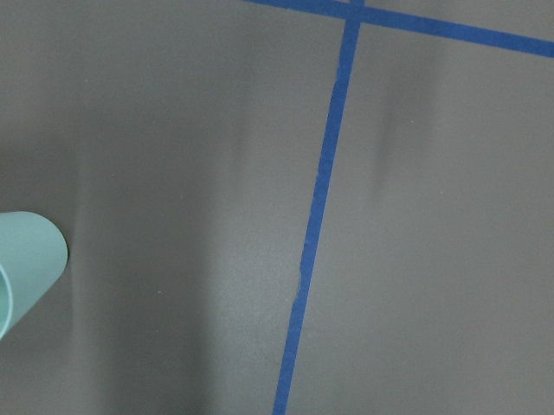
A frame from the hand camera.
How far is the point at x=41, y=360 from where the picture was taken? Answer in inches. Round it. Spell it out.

twelve inches

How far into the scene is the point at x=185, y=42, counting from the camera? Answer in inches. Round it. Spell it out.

ten inches

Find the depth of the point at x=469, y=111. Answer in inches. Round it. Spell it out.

eleven inches

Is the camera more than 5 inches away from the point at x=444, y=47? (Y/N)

Y

